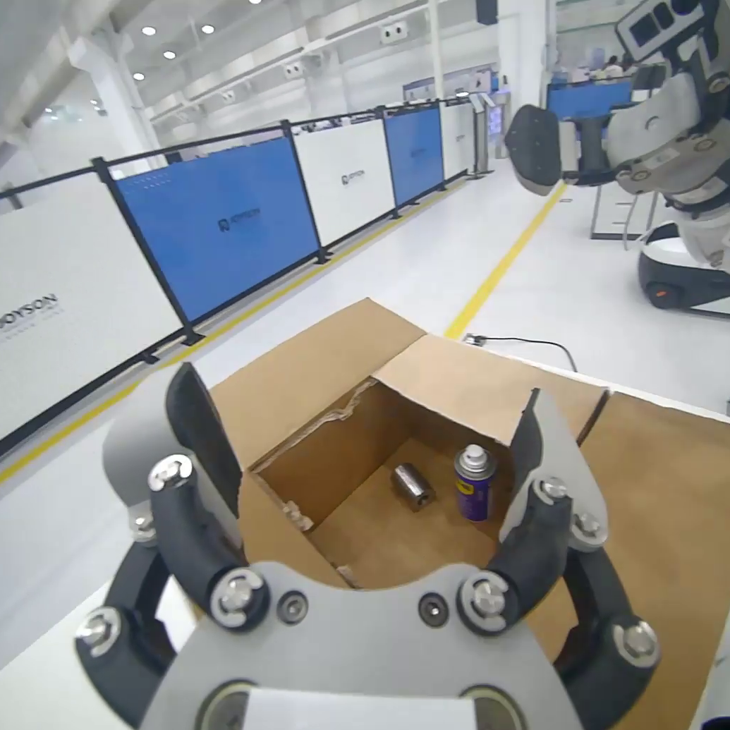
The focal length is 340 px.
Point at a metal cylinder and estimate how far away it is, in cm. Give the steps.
Location: (412, 487)
Endpoints: (396, 464), (426, 504)
Size in pixels = √((426 − 396)² + (504 − 464)²) = 50 px
Real size ≈ 6.3 cm
Distance = focal length × real size ÷ size in pixels = 340 × 6.3 ÷ 50 = 42.8 cm
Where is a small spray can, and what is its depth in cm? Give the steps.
Location: (475, 487)
Endpoints: (455, 483), (491, 483)
Size in pixels = 491 − 455 = 36 px
Real size ≈ 3.7 cm
Distance = focal length × real size ÷ size in pixels = 340 × 3.7 ÷ 36 = 34.9 cm
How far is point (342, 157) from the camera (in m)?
3.030
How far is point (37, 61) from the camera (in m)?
4.380
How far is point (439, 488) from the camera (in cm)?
45.5
